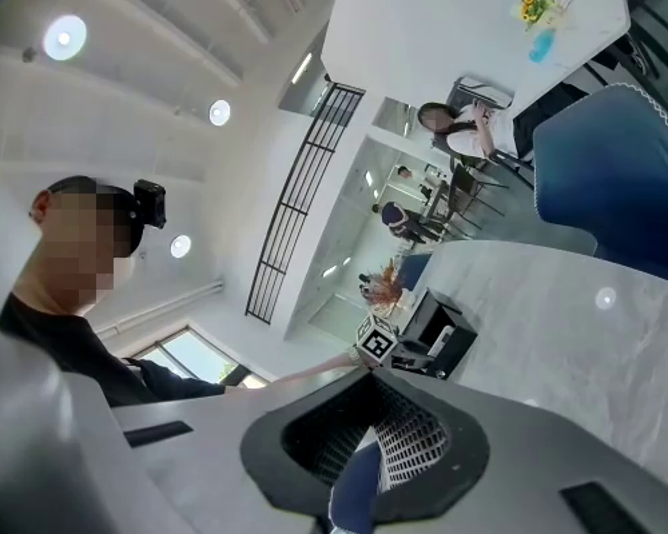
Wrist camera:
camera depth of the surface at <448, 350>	0.36 m
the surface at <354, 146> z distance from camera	3.66 m
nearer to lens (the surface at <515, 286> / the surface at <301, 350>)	the surface at <515, 286>
